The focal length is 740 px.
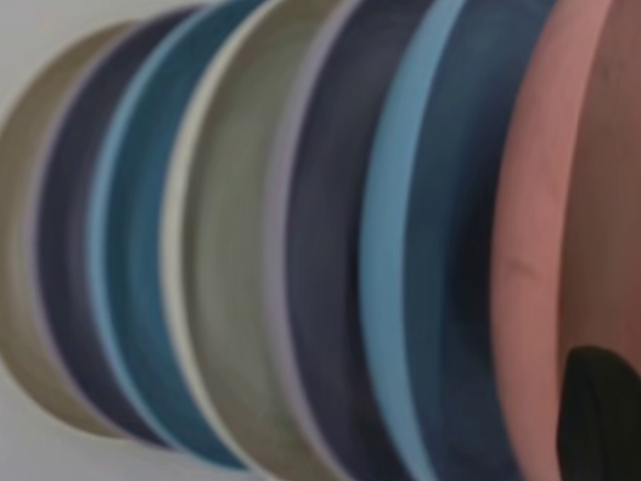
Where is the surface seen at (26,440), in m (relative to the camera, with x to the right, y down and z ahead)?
(-0.144, 0.098, 0.378)

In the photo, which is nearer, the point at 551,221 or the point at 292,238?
the point at 551,221

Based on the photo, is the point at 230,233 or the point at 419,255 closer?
the point at 419,255

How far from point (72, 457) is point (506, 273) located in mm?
299

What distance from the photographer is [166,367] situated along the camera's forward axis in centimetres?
25.6

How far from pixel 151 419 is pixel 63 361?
0.142 feet

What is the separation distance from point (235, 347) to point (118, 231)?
5.6 centimetres

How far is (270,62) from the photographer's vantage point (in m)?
0.249

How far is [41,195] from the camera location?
271mm

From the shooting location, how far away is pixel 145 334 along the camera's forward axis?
0.250 m

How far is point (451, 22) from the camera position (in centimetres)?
19.4

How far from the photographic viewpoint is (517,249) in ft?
0.535

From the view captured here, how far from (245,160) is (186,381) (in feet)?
0.237

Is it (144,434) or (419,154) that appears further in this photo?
(144,434)

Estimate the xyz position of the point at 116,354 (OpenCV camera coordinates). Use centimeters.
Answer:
(-6.6, 3.7, 24.6)

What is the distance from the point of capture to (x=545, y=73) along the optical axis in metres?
0.166

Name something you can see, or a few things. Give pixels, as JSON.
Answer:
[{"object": "pink plate", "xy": [588, 200]}]

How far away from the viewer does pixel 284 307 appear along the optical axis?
0.666 ft
